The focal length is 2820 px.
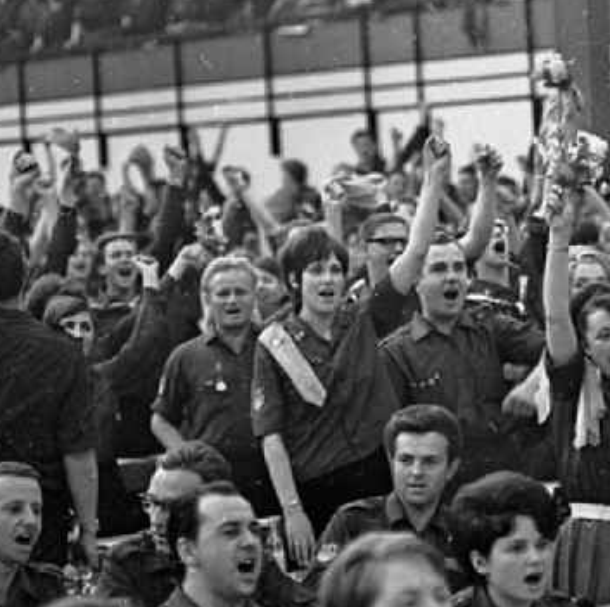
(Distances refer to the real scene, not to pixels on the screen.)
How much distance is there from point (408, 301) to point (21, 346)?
1846mm

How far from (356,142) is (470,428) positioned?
12135 mm

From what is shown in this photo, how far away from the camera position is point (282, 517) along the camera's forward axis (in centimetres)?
1000

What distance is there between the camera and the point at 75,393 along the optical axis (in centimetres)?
968

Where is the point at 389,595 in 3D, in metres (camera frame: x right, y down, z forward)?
(0.16, 0.56, 5.41)

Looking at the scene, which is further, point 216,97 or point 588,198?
point 216,97

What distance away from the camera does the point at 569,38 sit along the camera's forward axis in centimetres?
1988

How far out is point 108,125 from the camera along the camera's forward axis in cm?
2975

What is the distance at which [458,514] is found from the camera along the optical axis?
6899 mm

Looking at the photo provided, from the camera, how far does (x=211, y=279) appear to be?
10697 mm

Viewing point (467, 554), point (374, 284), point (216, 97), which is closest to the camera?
point (467, 554)

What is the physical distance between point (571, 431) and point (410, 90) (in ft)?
56.5

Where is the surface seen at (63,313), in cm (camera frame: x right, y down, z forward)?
(-97, 4, 1134)

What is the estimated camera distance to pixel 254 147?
28.4 meters

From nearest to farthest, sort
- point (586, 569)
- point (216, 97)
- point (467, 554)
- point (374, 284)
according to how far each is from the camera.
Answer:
point (467, 554)
point (586, 569)
point (374, 284)
point (216, 97)

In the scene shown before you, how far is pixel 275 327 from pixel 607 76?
32.5ft

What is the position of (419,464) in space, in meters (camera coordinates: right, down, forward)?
(0.32, 0.45, 7.89)

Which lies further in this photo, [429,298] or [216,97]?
[216,97]

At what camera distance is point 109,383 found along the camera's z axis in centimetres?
1220

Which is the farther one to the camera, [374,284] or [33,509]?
[374,284]

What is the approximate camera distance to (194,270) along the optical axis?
12561 millimetres

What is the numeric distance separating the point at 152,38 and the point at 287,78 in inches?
76.5

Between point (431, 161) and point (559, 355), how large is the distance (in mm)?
2683
